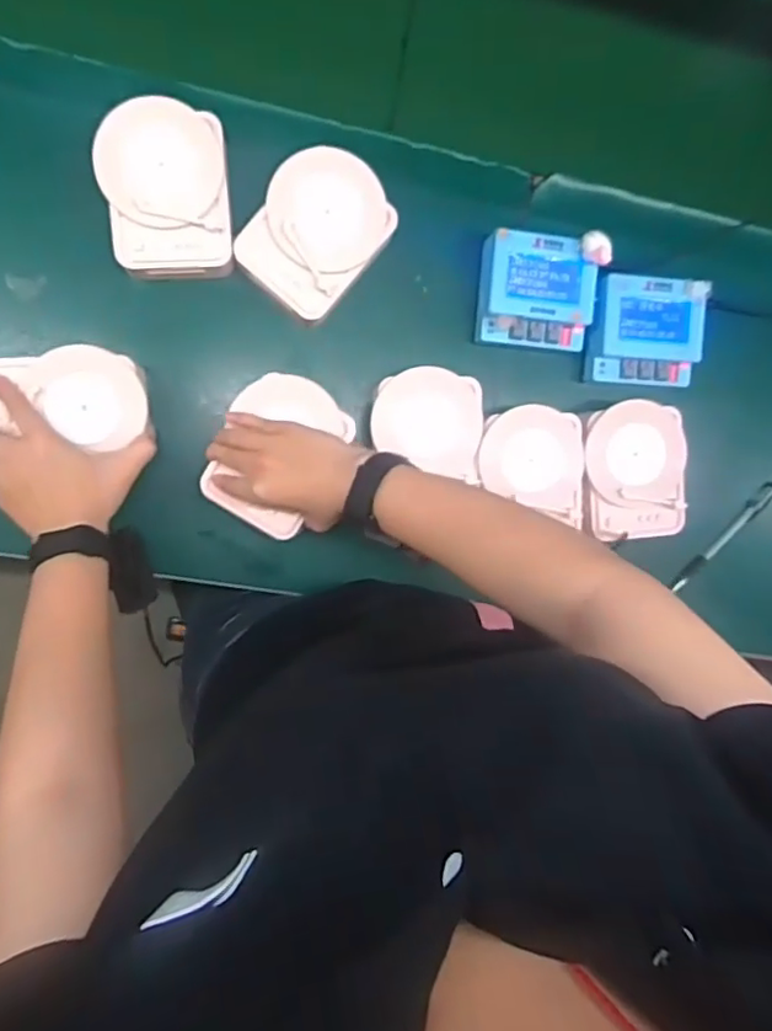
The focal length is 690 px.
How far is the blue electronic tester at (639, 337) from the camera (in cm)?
66.9
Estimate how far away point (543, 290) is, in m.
0.63
